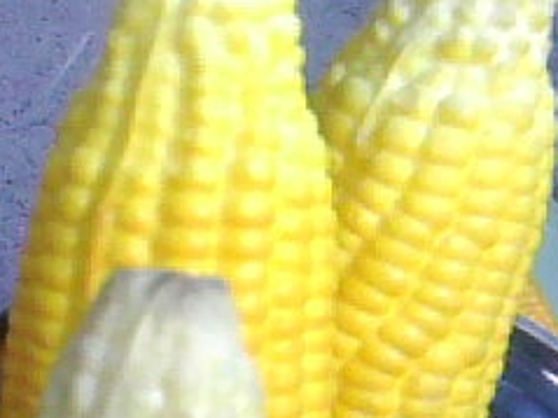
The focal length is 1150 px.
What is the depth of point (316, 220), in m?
0.15
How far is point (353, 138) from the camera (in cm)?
17.2
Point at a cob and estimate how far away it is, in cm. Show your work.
Pixel: (185, 159)
Edge pixels: (38, 192), (329, 205)
Span in pixels = √((329 − 38)² + (205 − 192)²) = 291 px
Physical span ≈ 3.7 cm
Depth = focal length × physical span ÷ span in pixels = 1150 × 3.7 ÷ 291 = 14.6 cm
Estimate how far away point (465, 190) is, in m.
0.17
